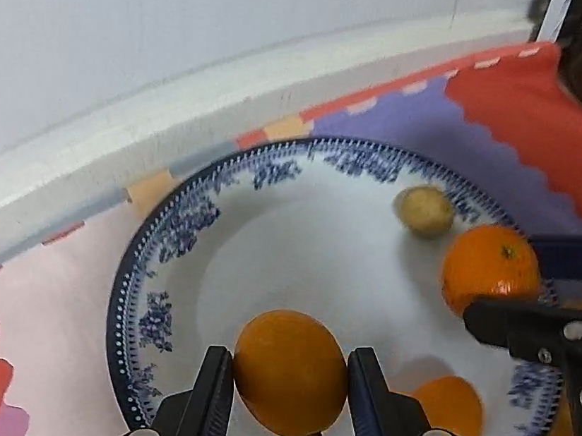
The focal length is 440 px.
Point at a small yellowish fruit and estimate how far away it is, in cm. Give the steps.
Location: (426, 211)
Endpoints: (412, 186), (438, 238)
Apparent span = √((438 − 412)² + (238 − 186)²) = 58 px
Physical span ≈ 3.1 cm
Distance = focal length × physical span ÷ apparent span = 440 × 3.1 ÷ 58 = 23.5 cm
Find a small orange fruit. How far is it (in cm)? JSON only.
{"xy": [447, 409], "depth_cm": 14.9}
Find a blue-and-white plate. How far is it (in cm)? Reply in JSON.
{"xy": [181, 222], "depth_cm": 21.9}
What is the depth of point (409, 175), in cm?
24.7
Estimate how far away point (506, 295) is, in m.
0.138
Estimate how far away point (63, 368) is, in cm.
17.9
